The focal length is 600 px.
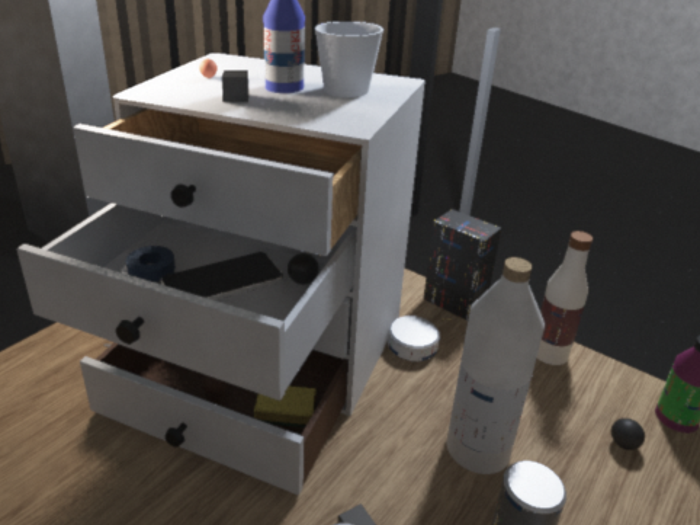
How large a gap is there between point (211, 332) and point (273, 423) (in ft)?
1.02

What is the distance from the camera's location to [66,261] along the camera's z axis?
0.66m

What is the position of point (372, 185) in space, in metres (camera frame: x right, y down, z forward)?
(0.027, -0.095, 0.746)

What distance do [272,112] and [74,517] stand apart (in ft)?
1.86

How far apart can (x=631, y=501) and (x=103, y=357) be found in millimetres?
744

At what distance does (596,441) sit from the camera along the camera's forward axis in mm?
925

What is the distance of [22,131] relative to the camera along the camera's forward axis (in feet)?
7.63

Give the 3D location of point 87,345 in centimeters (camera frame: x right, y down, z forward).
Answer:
(-45.2, 14.3, 102.0)

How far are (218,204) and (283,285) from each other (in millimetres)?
165

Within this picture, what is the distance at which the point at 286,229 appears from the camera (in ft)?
2.21

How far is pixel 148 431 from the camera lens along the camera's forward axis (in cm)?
85.9

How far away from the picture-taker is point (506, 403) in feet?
2.60

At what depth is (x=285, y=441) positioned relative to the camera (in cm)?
75.5

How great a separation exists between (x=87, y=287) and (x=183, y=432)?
27.0cm

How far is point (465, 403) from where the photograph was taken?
2.688ft

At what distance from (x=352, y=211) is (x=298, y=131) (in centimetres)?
11.7

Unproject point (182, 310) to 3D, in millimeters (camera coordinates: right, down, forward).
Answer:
(-176, 50, 625)

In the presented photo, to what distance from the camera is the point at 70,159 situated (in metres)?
2.17

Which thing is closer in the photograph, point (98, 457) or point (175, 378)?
point (98, 457)
